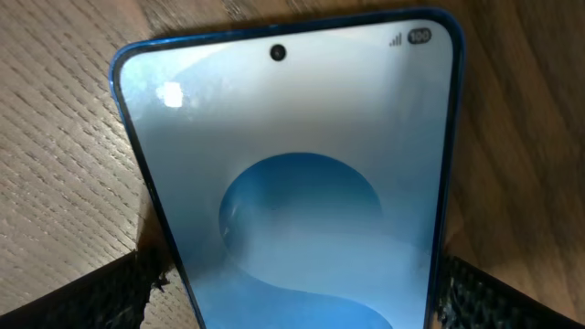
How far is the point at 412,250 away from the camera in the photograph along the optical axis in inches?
3.42

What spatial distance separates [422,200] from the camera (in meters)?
0.08

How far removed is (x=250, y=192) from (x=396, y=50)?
4.9 centimetres

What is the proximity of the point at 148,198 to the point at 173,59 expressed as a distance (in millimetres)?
42

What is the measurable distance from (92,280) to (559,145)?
0.13 m

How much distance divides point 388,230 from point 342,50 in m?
0.05

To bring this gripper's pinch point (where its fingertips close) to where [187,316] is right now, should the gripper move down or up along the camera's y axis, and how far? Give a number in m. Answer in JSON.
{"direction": "down", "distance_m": 0.022}

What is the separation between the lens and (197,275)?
0.09 m

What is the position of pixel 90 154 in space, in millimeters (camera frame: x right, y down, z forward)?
(-56, -3, 81)

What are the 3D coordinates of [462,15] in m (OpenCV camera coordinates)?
(0.038, -0.034, 0.067)

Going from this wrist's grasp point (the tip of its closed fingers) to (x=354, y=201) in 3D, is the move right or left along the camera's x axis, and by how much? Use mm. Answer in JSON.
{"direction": "right", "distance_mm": 17}

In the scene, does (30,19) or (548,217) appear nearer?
(30,19)

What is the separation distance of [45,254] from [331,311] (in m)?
0.10

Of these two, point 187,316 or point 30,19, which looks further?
point 187,316

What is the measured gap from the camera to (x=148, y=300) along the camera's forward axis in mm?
97

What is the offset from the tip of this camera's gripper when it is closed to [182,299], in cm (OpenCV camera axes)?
(-3.9, 1.4, 1.0)

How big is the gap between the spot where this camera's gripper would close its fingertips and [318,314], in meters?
0.02

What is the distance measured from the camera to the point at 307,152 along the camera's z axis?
75 millimetres

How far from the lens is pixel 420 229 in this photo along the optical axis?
8.4 cm

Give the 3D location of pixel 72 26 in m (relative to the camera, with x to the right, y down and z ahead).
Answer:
(-0.051, -0.032, 0.067)

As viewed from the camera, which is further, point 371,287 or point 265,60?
point 371,287

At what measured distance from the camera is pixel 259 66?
67 millimetres

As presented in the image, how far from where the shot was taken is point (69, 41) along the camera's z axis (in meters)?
0.07

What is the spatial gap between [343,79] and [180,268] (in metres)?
0.07

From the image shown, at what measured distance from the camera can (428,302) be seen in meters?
0.10
